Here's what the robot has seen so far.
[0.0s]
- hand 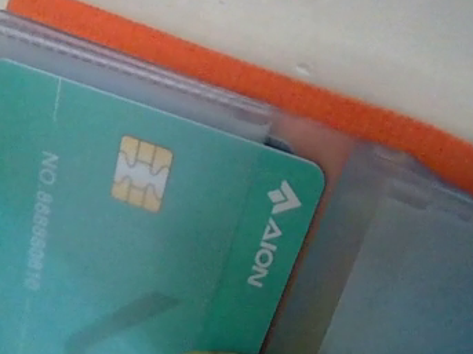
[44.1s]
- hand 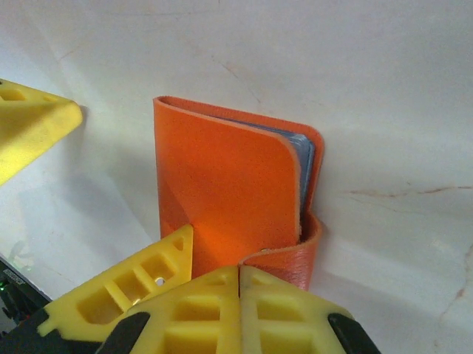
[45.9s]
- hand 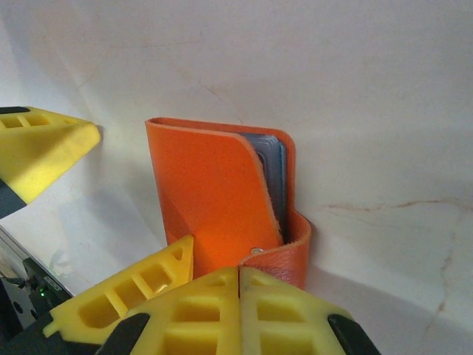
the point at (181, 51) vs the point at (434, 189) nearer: The point at (434, 189).
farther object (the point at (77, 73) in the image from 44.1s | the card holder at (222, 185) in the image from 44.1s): The point at (77, 73) in the image from 44.1s.
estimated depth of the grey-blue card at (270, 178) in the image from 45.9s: 10.6 cm.
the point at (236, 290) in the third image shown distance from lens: 7.5 cm.
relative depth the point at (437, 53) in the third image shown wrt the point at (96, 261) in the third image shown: -19.4 cm.
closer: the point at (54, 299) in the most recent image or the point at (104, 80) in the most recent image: The point at (104, 80) in the most recent image.
